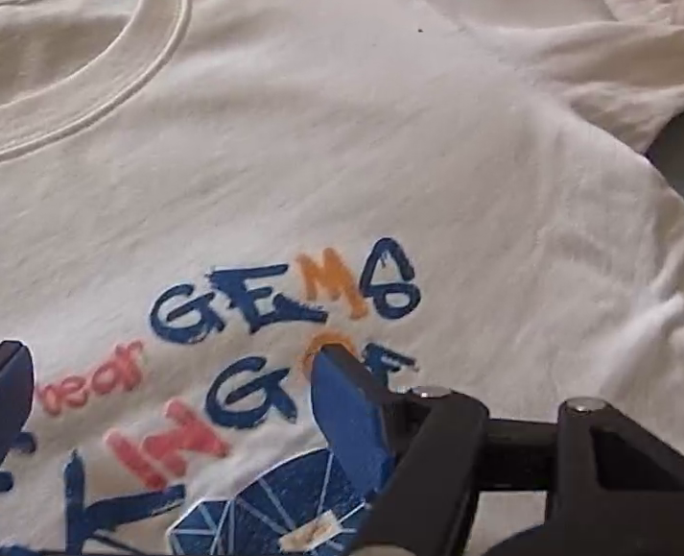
[request] I want the one farther from the camera, the spot at <472, 103> or the spot at <105, 114>.
[reply] spot at <472, 103>
[request] Please report the distance between the lens and the spot at <572, 186>. [centimetres] Number only.
[reply] 28
[request] depth check: the spot at <492, 245> beyond the spot at <586, 2>?
[reply] Nope.
[request] Tell me how far it is between the spot at <261, 63> and the spot at <492, 245>. [centimetres] Number only.
[reply] 10
[request] Find the distance between the spot at <572, 186> and the spot at <586, 2>. [centimetres] Number only.
[reply] 10
[request] How far does the camera sit from the spot at <261, 63>? [centimetres] Number only.
[reply] 24
[request] How far is the spot at <266, 381> from me, looking through this camera? [centimetres] Number only.
[reply] 19
[request] Please compute the straight-line distance between the spot at <266, 381> and the spot at <105, 114>. [centimetres] Number only.
[reply] 9
